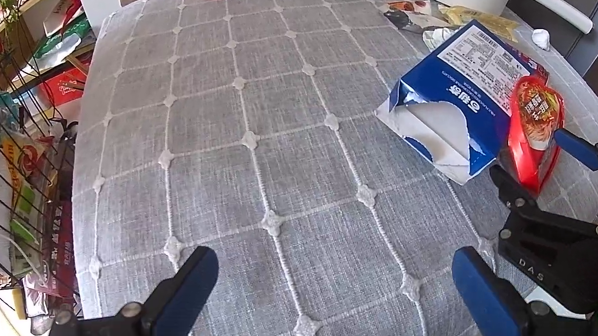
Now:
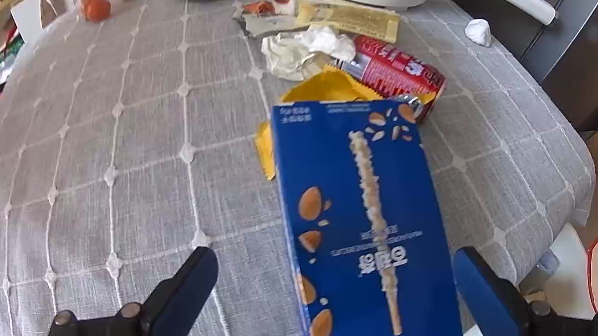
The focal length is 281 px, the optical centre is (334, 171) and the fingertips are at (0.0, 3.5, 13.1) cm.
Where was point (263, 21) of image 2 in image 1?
[416, 17]
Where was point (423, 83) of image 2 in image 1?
[538, 74]
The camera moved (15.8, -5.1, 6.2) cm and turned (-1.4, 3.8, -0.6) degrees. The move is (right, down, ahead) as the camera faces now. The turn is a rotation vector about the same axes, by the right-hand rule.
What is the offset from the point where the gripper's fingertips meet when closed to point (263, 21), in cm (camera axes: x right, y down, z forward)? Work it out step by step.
Same point in image 1: (416, 17)
Lens distortion: too large to triangulate
Depth ≈ 24.2 cm
Right of the camera ≈ -7.0 cm
Down from the camera ≈ -14.8 cm
From the fingertips = (right, down, depth) - fingertips = (-7.0, -14.8, 24.2) - (0.0, 3.5, 13.1) = (-7.0, -18.3, 11.1) cm
Is that point where the fingertips would close? no
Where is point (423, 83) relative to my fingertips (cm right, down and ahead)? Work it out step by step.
Same point in image 1: (538, 74)
Lens distortion: too large to triangulate
Depth ≈ 20.2 cm
Right of the camera ≈ 6.9 cm
Down from the camera ≈ -6.8 cm
From the fingertips = (right, down, depth) - fingertips = (6.9, -6.8, 20.2) - (0.0, 3.5, 13.1) = (6.9, -10.3, 7.1) cm
Is that point where the fingertips would close? no
